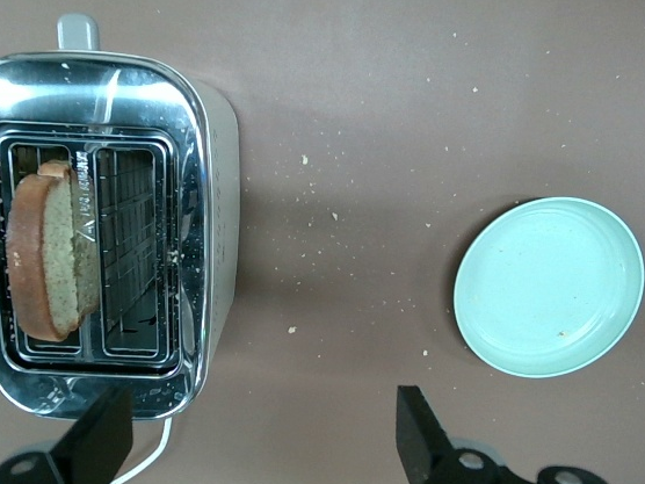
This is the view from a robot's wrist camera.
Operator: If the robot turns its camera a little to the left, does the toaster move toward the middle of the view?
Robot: yes
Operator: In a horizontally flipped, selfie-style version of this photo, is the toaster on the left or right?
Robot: right
